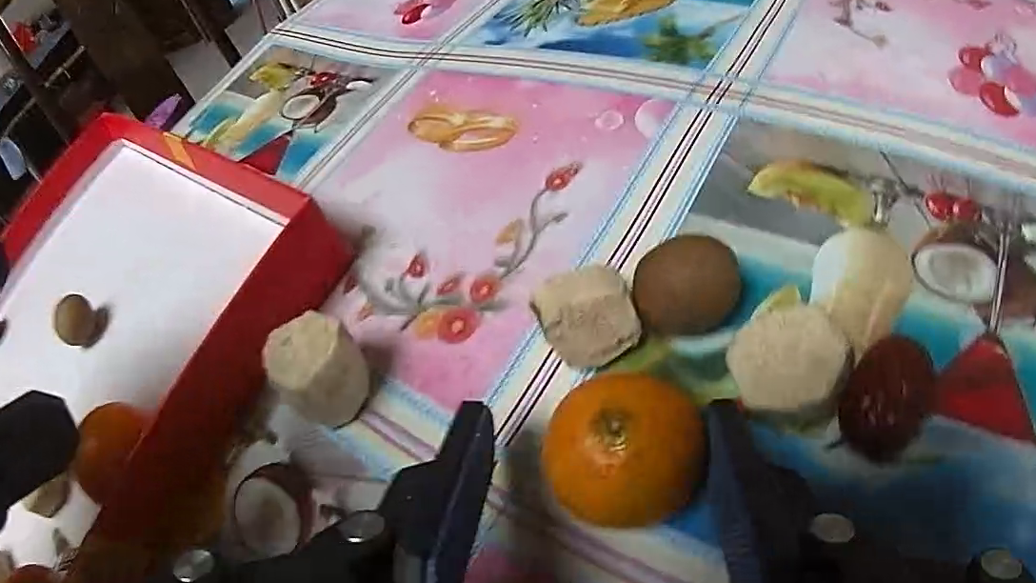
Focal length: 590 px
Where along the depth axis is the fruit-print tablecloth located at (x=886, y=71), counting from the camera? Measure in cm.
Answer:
~18.6 centimetres
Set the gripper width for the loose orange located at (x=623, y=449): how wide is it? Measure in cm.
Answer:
~3.1 centimetres
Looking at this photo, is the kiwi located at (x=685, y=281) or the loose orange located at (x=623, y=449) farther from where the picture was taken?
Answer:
The kiwi
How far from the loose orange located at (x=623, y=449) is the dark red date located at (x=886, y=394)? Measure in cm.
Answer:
~5.4 centimetres
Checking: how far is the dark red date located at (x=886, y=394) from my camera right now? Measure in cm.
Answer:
~10.6 centimetres
